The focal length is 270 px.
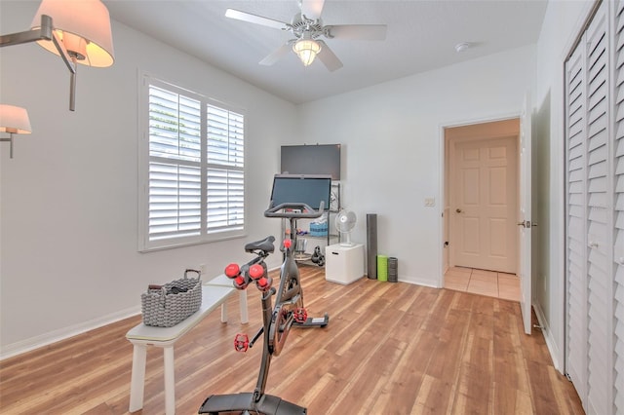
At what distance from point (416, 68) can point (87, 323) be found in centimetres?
448

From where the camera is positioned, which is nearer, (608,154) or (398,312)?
(608,154)

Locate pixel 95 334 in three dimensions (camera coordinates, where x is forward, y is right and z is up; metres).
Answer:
(2.25, -1.84, -1.08)

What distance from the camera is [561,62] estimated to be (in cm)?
173

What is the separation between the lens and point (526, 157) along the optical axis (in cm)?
217

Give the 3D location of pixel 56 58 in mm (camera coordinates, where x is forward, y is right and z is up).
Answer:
(2160, -2081, 1209)

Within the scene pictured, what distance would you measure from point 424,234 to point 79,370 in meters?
3.61

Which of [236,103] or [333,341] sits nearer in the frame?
[333,341]

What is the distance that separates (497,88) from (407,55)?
111 cm

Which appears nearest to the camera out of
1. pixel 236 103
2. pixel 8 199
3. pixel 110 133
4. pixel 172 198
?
pixel 8 199

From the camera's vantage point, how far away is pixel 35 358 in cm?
190

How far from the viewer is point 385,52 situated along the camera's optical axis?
3006mm

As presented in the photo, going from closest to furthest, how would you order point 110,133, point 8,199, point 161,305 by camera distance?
point 161,305, point 8,199, point 110,133

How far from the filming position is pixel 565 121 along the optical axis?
5.48 ft

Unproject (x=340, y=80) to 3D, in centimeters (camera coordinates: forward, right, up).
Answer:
(377, 41, 181)

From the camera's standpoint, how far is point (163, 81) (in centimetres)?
282

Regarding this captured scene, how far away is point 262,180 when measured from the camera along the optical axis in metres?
4.16

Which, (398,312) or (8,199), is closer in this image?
(8,199)

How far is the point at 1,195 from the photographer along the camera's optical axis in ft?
6.28

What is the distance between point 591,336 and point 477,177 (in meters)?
3.52

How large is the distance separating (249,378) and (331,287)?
186 cm

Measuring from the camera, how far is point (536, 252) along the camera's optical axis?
2730 millimetres

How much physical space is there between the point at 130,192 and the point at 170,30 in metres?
1.64
